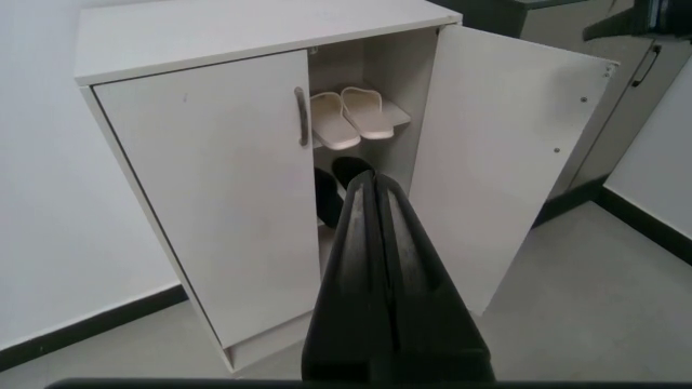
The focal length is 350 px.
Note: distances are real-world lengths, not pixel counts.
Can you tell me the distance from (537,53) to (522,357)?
81.2 centimetres

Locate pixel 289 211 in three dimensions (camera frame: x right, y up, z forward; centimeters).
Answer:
(-9.5, -2.0, 61.1)

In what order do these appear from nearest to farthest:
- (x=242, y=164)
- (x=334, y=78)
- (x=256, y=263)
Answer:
(x=242, y=164) < (x=256, y=263) < (x=334, y=78)

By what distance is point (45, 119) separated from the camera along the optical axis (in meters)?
0.613

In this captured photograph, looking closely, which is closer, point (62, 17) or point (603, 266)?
point (62, 17)

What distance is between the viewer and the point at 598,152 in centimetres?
111.0

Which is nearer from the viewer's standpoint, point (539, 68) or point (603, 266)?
point (539, 68)

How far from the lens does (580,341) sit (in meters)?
1.002

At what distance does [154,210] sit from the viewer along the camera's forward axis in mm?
477

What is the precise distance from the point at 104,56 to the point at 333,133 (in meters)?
0.352

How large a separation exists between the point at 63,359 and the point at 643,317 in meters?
1.655

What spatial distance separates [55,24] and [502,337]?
1.203m

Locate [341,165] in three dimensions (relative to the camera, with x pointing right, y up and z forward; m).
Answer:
(-0.009, 0.088, 0.920)

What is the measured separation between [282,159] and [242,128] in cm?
8.4

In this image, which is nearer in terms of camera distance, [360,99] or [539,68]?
[539,68]

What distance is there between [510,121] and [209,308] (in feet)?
2.077

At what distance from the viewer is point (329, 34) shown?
451 mm

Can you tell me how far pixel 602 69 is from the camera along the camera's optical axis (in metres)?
0.479

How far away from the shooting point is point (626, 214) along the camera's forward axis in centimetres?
131.3

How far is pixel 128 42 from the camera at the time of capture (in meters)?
0.413

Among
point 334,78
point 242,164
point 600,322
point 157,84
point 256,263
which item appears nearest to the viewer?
point 157,84

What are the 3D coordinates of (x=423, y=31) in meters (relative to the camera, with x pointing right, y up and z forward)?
(0.133, 0.283, 0.593)

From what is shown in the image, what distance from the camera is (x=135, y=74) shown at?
0.367m
